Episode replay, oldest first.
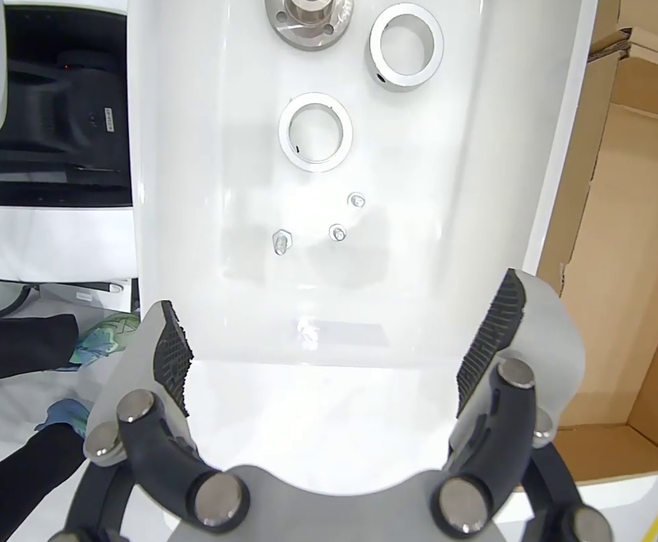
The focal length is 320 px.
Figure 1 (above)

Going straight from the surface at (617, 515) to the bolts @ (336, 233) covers 89 in.
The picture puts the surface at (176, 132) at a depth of 9 in.
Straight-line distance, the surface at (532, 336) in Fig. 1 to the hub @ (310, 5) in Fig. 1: 8 in.
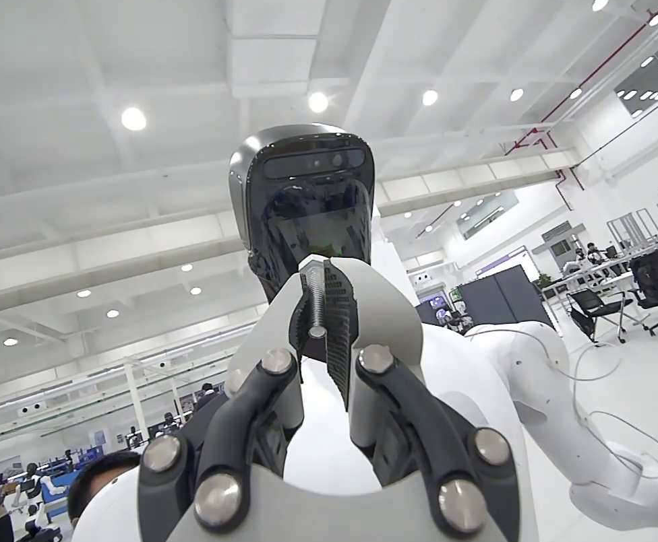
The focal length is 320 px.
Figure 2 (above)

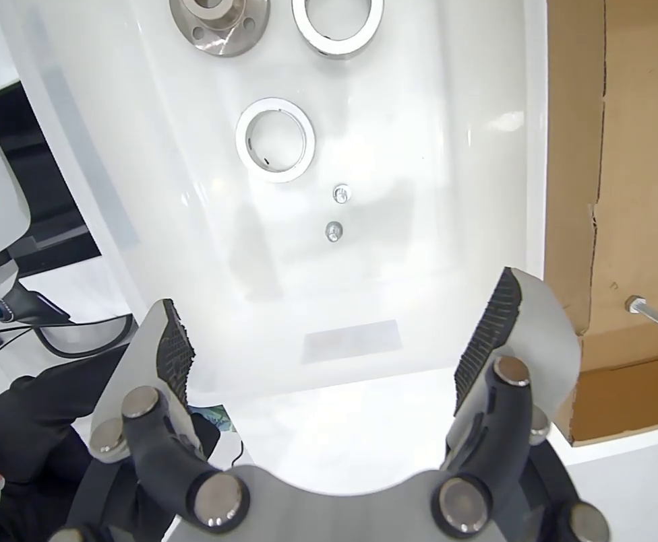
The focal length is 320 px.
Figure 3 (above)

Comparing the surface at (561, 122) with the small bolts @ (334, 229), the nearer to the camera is the surface at (561, 122).
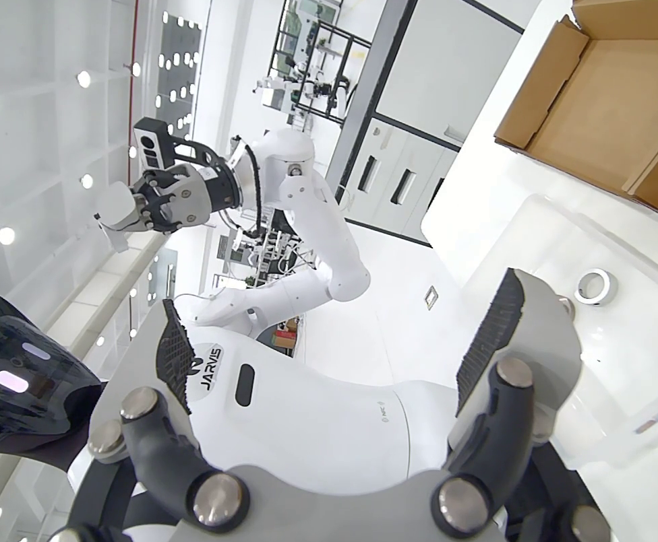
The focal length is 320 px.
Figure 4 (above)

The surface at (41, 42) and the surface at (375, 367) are 194 in apart.
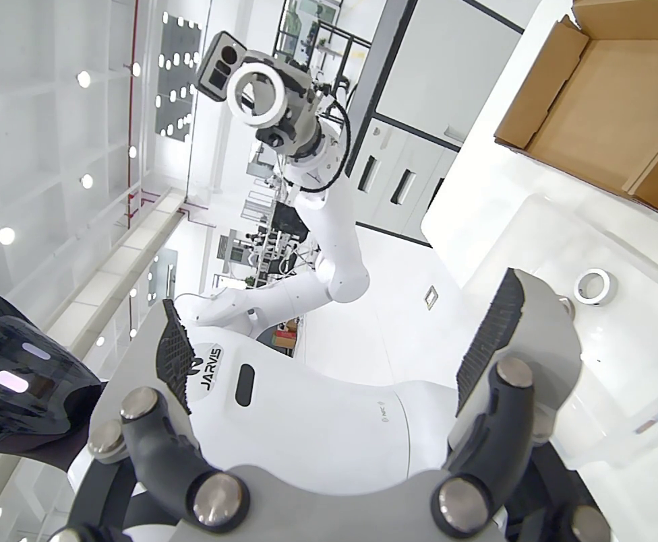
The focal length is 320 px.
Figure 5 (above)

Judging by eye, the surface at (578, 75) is 20 in from the camera.
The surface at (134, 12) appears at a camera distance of 183 in.
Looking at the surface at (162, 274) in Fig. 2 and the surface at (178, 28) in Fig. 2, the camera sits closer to the surface at (178, 28) in Fig. 2.
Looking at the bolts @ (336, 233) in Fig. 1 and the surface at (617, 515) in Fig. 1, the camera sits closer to the bolts @ (336, 233) in Fig. 1.
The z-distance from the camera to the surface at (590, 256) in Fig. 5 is 17 in.
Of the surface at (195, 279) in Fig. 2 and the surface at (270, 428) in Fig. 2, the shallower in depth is the surface at (270, 428) in Fig. 2.
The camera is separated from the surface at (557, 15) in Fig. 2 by 143 in.
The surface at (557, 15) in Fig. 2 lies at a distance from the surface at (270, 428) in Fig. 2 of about 215 in.
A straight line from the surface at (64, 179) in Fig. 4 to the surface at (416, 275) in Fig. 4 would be 186 in long.
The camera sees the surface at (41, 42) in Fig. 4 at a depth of 138 in.
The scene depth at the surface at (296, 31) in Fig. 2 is 123 in.
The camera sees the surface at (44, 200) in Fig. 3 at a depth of 23 in.
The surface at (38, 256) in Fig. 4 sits 168 in from the camera.
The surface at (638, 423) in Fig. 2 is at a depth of 71 in.
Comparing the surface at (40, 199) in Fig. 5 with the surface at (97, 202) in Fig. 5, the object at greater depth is the surface at (97, 202) in Fig. 5.
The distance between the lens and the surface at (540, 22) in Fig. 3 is 4 in.
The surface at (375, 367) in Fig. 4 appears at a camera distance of 111 in.
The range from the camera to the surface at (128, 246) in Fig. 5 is 211 in.
